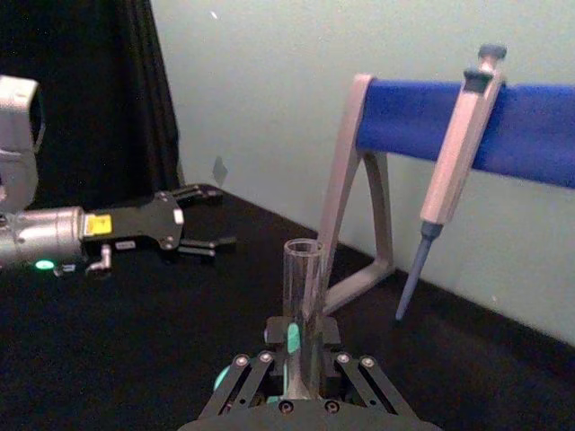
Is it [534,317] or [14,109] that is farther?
[534,317]

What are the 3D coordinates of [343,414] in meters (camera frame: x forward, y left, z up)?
(0.098, -0.016, -0.055)

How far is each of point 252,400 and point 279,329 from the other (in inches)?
1.38

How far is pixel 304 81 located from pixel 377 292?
0.344 meters

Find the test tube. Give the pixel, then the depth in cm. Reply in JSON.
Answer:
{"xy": [302, 287], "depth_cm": 13.8}

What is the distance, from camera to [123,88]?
882 millimetres

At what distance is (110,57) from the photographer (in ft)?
2.769

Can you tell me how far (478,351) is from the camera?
37.2 centimetres

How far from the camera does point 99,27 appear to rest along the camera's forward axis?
0.814m

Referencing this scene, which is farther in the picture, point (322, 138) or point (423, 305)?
point (322, 138)

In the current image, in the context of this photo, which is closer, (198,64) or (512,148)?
(512,148)

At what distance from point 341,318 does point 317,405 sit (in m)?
0.339

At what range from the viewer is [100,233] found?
34.6 centimetres

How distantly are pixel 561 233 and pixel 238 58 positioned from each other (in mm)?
580

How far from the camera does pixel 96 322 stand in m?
0.425

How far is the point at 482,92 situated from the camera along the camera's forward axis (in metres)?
0.253

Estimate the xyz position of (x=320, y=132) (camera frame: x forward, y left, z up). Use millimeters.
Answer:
(574, -57, 135)

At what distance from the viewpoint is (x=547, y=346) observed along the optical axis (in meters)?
0.375
